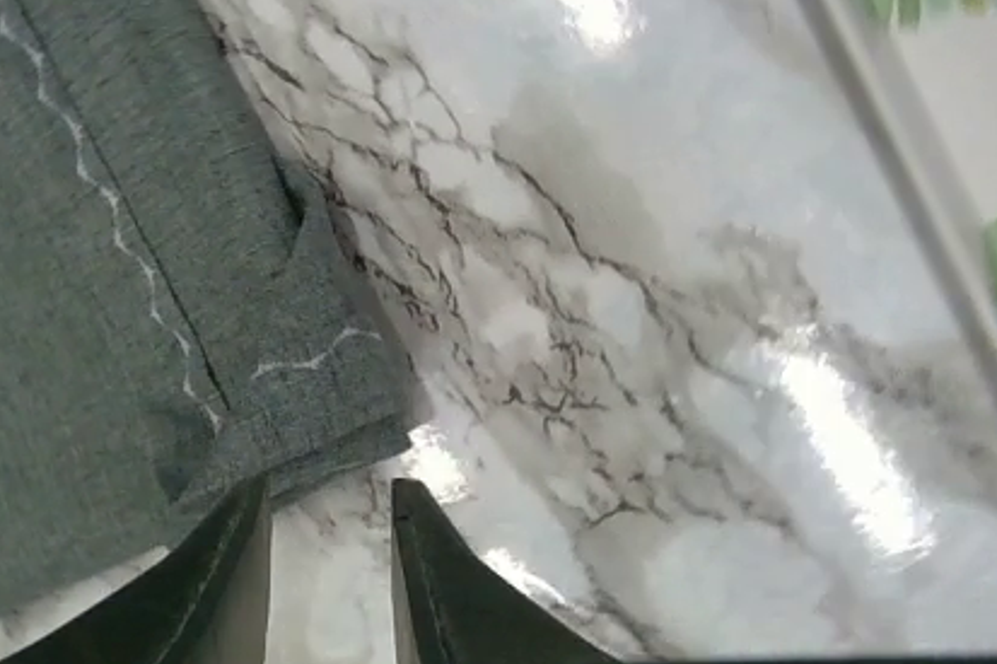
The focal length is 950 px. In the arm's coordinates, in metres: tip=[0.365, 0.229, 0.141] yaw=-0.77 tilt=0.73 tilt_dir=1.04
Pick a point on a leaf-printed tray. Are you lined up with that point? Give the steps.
Leaf-printed tray: at (981, 39)
Where the gripper would land if it went straight down: (431, 379)
Gap right in the picture ≈ 0.122 m
Gap up in the picture ≈ 0.081 m
Picture right, in the arm's axes = (cos(yaw), sin(yaw)) = (cos(-0.77), sin(-0.77)) = (0.718, -0.696)
Picture up, in the arm's axes = (-sin(yaw), cos(yaw)) = (0.696, 0.718)
Move = gap right · picture right + gap up · picture up = 0.122 · (0.718, -0.696) + 0.081 · (0.696, 0.718) = (0.144, -0.027) m
Target = tip + move = (0.365, 0.229) + (0.144, -0.027) = (0.509, 0.202) m
Length of the move = √(0.144² + (-0.027)²) = 0.147 m
Lined up (within 0.02 m)? 0.147 ≥ 0.02, so no
